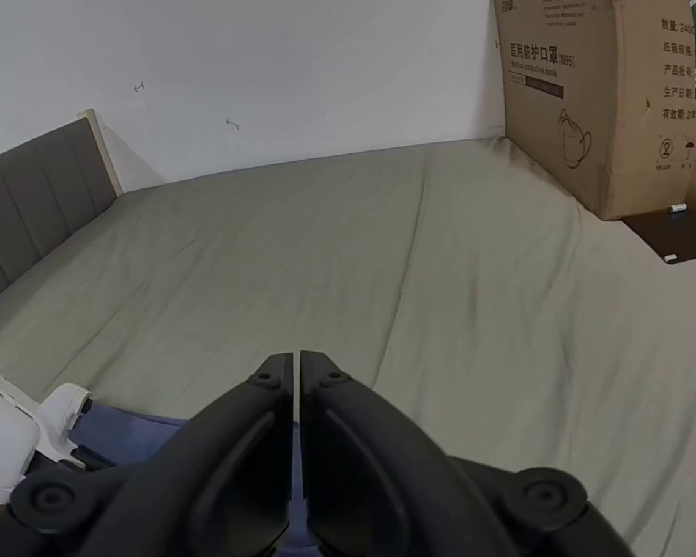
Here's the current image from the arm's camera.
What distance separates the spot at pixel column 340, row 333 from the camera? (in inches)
Looks like 18.3in.
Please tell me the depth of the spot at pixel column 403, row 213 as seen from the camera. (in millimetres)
Close to 708mm.
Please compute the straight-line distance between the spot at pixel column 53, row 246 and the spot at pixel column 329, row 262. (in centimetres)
96.2cm
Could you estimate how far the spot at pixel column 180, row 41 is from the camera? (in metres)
The spot at pixel column 180, row 41 sits about 0.879m away.
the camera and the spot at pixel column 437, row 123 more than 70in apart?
Nope.
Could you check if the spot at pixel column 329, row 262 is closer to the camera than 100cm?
Yep.
